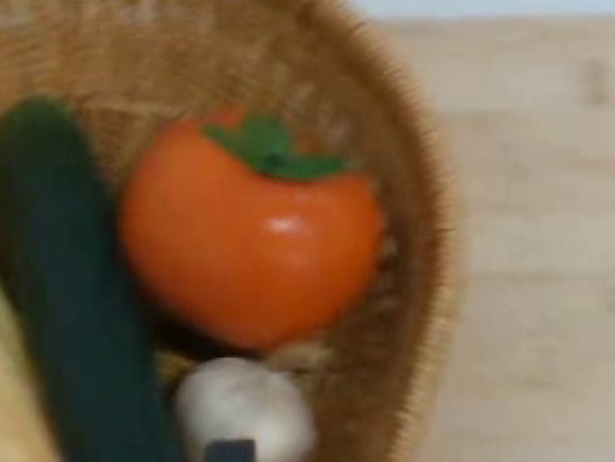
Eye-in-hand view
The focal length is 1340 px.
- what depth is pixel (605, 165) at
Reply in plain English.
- Pixel (605, 165) appears at a camera distance of 540 millimeters.
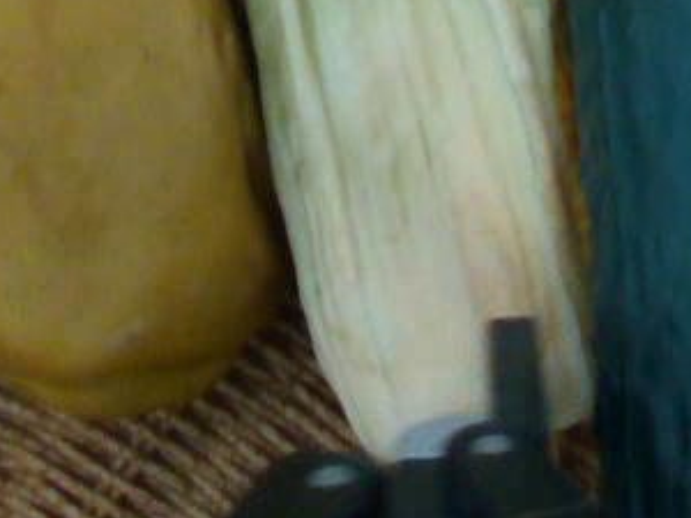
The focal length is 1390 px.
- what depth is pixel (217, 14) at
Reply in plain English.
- Pixel (217, 14) appears at a camera distance of 222 millimeters.
